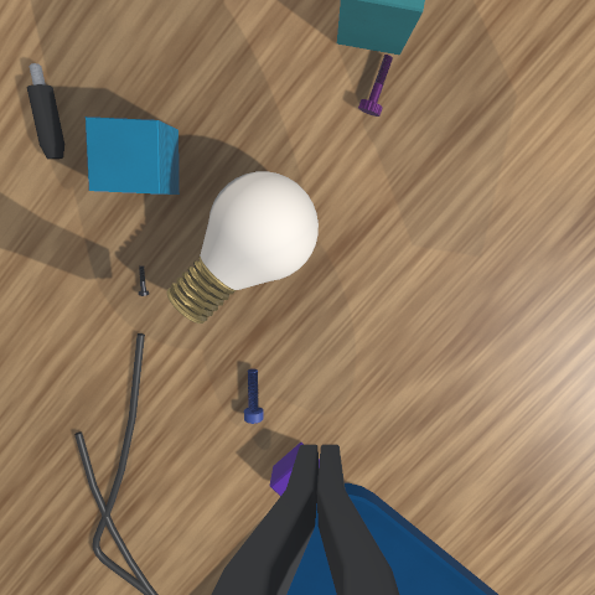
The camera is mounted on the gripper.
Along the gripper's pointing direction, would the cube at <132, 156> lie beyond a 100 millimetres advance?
Nope.
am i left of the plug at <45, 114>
Nope.
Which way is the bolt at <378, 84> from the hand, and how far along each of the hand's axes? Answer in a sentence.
Using the gripper's own axes, the move from the fingertips to the bolt at <378, 84> is 26 millimetres to the right, 149 millimetres up and 107 millimetres forward.
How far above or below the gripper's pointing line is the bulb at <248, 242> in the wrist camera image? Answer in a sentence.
In the gripper frame, the vertical correction needed to align with the bulb at <248, 242> is 74 millimetres up.
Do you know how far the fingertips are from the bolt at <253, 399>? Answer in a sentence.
The distance separating the bolt at <253, 399> from the fingertips is 114 millimetres.
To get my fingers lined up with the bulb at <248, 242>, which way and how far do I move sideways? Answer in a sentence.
Centering the tool tip on the bulb at <248, 242> calls for a sideways translation of 35 millimetres to the left.
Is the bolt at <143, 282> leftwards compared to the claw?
Yep.
